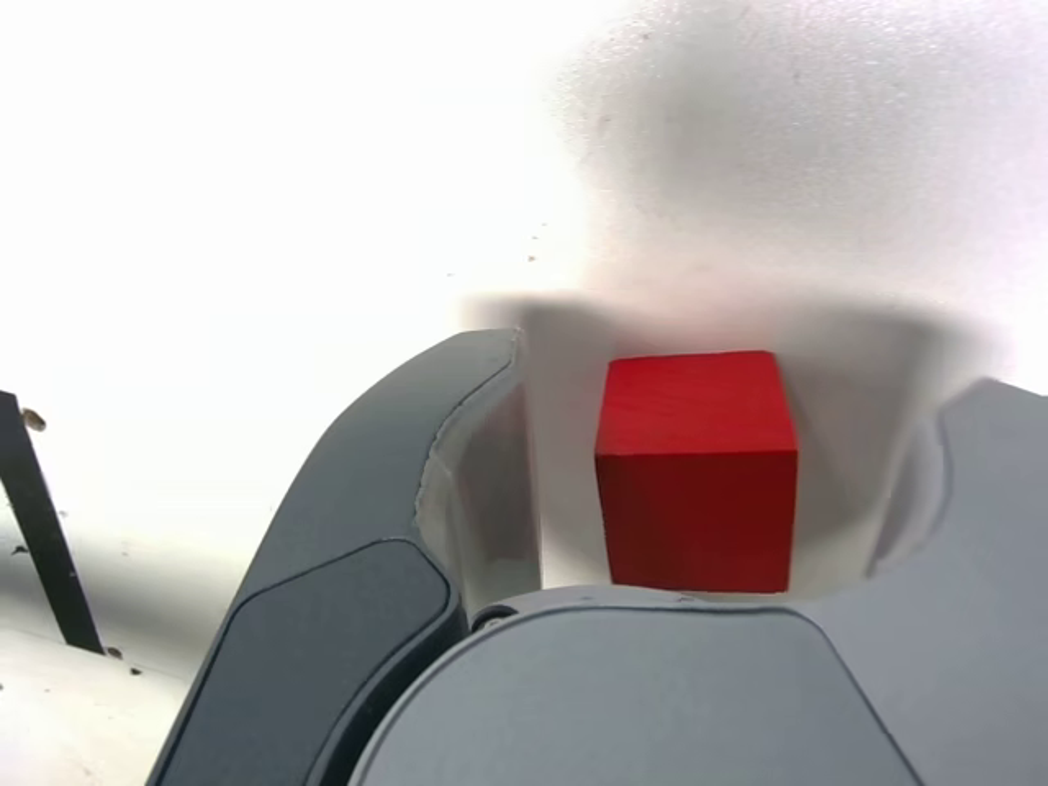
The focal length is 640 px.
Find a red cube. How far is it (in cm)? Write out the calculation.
Location: (696, 441)
Edge pixels: (596, 472), (796, 472)
Apparent size = 796 - 596 = 200 px
Actual size: about 3.9 cm
Distance from the camera = focal length * actual size / apparent size = 640 * 3.9 / 200 = 12.5 cm
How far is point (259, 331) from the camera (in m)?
0.181
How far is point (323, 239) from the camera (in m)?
0.161
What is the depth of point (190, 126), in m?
0.152
